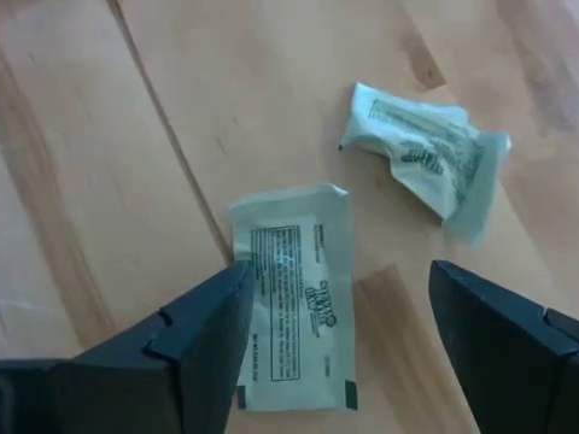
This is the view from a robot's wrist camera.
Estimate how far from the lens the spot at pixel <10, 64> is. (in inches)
4.7 inches
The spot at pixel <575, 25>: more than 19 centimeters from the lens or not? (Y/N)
N
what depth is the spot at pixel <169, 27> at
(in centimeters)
12.2 centimeters
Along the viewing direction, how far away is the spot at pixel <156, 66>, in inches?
4.7 inches
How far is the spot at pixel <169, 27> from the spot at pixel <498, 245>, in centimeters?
12.1 centimeters
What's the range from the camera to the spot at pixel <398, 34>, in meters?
0.125 meters
